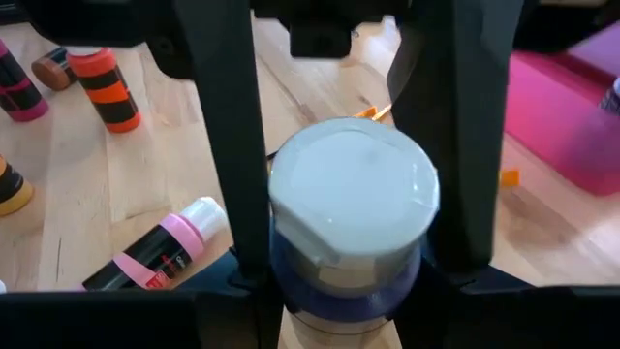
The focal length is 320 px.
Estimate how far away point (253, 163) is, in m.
0.056
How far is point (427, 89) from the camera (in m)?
0.073
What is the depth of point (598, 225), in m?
0.243
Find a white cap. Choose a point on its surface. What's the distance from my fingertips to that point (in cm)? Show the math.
Where the fingertips would meet: at (338, 225), depth ≈ 10.9 cm
White cap: at (203, 213), depth ≈ 21.3 cm
Forward = object depth − fingertip depth = 21.3 − 10.9 = 10.4 cm
Right of the fingertips ≈ -8.1 cm
Down from the fingertips ≈ 1.0 cm
Distance = √(forward² + right² + down²) = √(10.4² + (-8.1)² + 1.0²) = 13.2 cm
